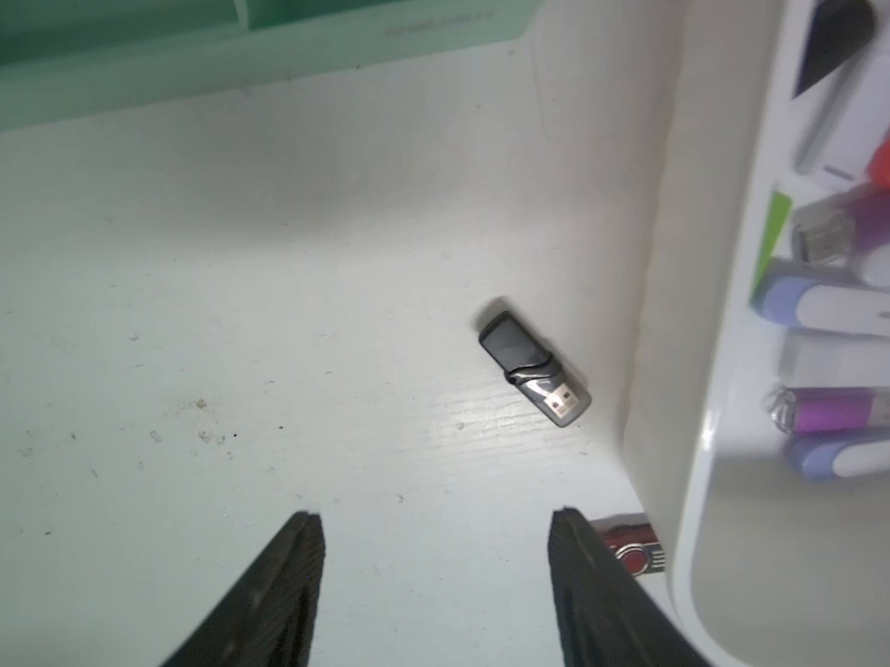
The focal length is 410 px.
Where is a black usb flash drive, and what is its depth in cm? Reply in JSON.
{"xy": [533, 370], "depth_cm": 16.4}
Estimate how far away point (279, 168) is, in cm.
15.3
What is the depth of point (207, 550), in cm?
20.0
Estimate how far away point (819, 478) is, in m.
0.184
